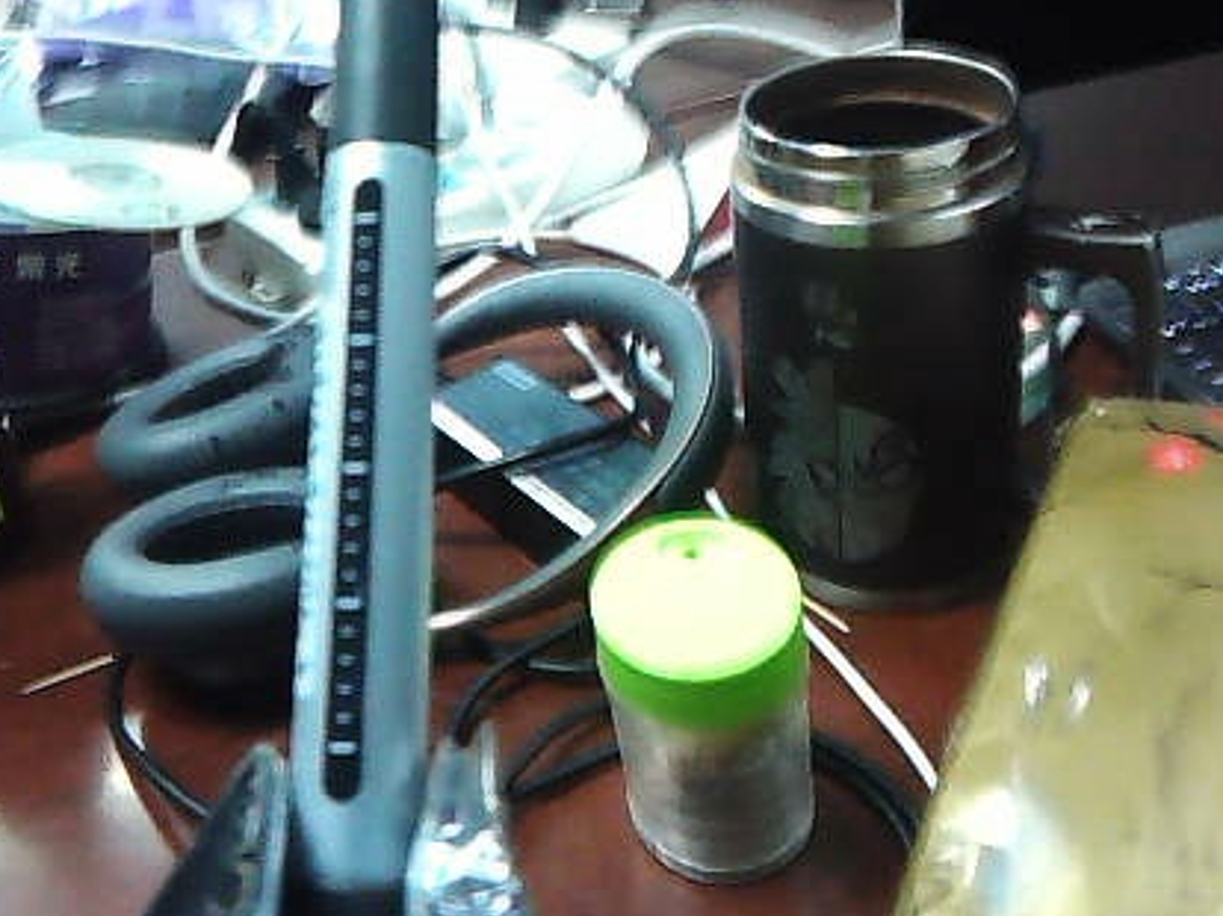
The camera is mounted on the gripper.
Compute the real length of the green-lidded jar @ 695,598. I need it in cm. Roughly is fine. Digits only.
9
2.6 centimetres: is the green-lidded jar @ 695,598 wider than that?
Yes
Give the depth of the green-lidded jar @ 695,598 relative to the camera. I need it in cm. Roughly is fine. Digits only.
32
